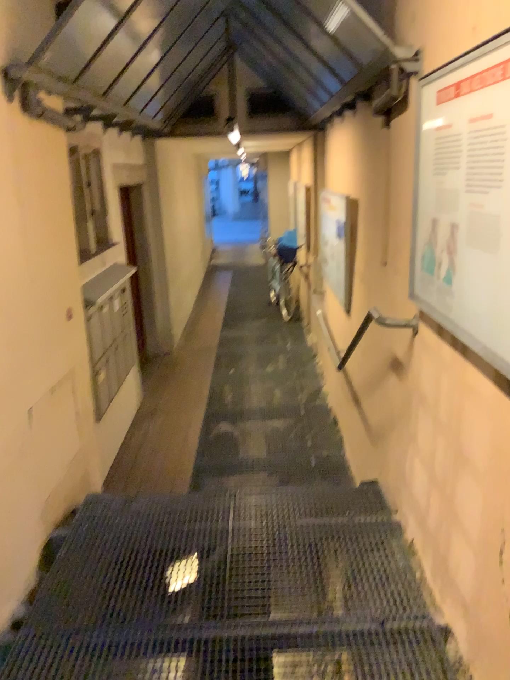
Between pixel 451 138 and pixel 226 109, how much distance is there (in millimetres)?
3156

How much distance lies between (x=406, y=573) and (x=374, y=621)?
1.02ft

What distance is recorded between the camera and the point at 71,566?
8.38 feet

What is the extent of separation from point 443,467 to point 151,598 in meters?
1.30

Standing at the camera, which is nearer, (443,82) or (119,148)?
(443,82)

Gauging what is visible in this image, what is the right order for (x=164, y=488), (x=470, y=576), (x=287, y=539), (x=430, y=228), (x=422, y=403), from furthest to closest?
(x=164, y=488) → (x=287, y=539) → (x=422, y=403) → (x=430, y=228) → (x=470, y=576)

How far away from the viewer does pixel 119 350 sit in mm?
4496

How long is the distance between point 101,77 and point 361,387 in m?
2.52

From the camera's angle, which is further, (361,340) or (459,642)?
(361,340)

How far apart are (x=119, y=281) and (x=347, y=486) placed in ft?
8.44

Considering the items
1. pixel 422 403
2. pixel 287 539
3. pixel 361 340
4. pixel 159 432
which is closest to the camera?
pixel 422 403

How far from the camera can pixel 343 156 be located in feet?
14.3

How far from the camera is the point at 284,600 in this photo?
7.45 feet

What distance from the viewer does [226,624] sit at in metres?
2.17

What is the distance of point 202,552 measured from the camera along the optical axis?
2.61 meters

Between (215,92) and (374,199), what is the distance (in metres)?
2.02

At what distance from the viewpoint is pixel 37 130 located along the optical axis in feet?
8.70

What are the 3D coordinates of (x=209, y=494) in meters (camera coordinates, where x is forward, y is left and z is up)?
(3.07, 0.24, -0.88)

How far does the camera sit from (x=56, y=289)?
9.46 feet

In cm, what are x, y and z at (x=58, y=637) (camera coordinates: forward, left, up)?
(214, 74, -116)

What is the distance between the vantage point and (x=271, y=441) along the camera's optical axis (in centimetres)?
467

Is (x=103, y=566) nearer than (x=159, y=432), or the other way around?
(x=103, y=566)

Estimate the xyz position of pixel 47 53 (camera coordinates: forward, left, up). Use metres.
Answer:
(2.49, 0.91, 1.24)
